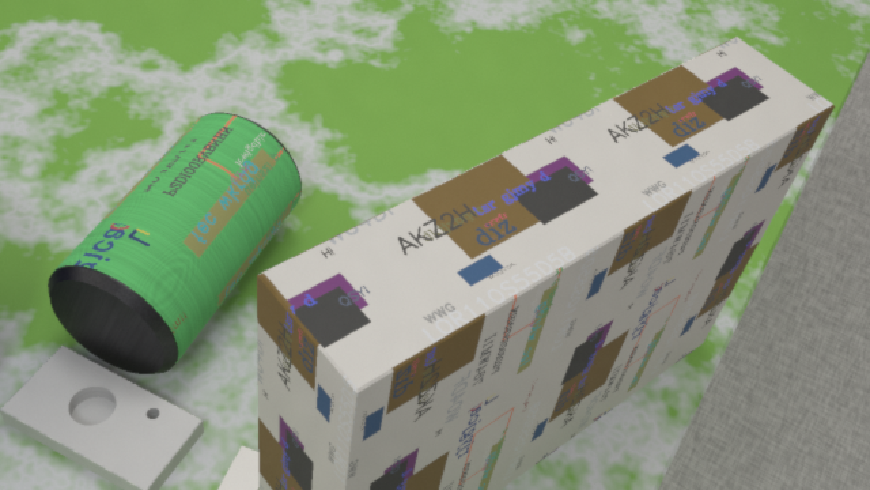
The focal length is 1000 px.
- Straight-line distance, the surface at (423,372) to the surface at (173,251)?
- 175 millimeters
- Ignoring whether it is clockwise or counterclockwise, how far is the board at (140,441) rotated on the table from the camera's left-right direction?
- 27°
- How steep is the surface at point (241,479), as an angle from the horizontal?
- 0°
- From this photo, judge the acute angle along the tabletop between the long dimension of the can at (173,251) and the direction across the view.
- 67°
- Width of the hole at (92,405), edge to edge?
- 20 millimeters
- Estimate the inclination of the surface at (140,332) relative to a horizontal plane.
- 90°
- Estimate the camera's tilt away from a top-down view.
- 42°
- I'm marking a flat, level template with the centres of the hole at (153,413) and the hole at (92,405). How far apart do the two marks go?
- 27 millimeters
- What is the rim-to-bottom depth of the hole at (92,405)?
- 9 millimeters
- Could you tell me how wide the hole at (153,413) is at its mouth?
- 6 millimeters
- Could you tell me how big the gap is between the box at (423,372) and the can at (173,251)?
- 72 millimeters
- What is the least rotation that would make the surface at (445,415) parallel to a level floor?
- 90°
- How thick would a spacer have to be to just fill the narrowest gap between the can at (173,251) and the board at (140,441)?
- 4 millimeters
